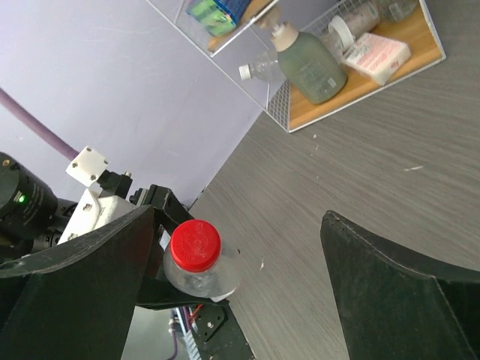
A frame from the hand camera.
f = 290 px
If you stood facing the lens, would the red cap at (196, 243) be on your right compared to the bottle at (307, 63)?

yes

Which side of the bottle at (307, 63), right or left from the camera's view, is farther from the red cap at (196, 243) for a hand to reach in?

right

